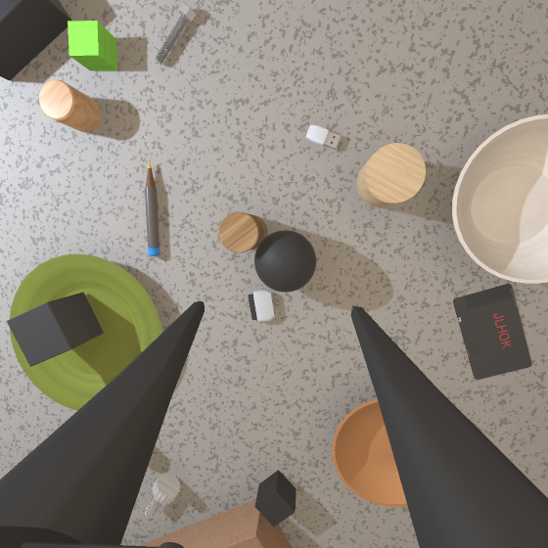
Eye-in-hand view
Distance from camera to the ball at 285,260: does it exceed 10 cm? yes
Distance from camera to the bowl at 507,203: does it exceed 48 cm? no
Distance from camera to the surface at 172,5: does it exceed 20 cm? yes
Distance from camera to the cylinder at 242,232: does it exceed 16 cm? yes
Distance from camera to the marker at 152,214: does it exceed 20 cm? yes
Distance from camera to the plug at 261,305: does it exceed 60 cm? no
Give me the range from the camera to the surface at 420,86. Measure in centimeters. 28.4
